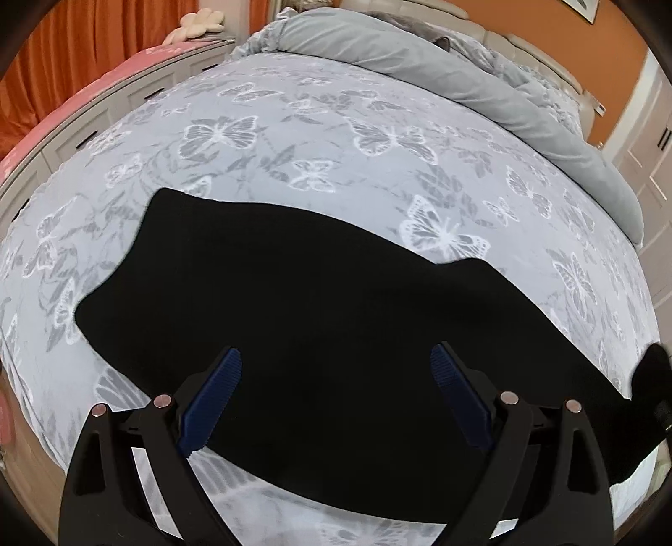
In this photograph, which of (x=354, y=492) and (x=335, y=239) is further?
(x=335, y=239)

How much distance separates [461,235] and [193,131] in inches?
16.65

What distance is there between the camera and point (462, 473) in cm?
13.9

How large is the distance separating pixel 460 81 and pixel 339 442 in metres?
0.935

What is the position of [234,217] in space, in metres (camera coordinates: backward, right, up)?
(-0.226, -0.094, 0.052)

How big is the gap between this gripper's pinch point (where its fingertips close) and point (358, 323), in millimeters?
68

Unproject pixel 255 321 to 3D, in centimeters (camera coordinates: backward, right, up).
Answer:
(-18.6, -5.9, -3.7)

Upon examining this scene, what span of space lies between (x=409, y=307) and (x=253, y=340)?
126 mm

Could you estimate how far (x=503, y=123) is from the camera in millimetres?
593

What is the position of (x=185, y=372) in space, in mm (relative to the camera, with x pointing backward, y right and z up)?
(-156, -108, -72)

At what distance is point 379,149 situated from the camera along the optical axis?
0.353 meters

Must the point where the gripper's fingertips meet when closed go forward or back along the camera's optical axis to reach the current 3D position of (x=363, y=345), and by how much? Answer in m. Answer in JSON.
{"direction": "forward", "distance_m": 0.057}

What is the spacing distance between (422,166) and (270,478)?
40.8cm

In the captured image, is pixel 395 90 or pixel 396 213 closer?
pixel 396 213

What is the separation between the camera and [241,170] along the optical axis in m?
0.284

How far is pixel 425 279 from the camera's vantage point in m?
0.221

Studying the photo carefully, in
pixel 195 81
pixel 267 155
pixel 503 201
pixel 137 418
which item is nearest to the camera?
pixel 137 418

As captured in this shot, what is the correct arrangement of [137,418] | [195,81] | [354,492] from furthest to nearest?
[195,81]
[354,492]
[137,418]

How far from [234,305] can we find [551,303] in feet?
1.213

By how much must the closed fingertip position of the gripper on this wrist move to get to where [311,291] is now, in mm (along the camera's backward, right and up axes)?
(-72, -18, 20)

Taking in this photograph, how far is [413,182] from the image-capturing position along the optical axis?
0.321 metres

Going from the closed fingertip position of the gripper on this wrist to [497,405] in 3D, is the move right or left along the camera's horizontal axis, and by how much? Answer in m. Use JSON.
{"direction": "right", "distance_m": 0.053}

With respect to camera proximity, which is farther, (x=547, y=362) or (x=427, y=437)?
(x=547, y=362)

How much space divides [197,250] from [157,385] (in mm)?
121

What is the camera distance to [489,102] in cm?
57.4

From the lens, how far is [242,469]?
133mm

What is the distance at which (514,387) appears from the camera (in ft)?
0.590
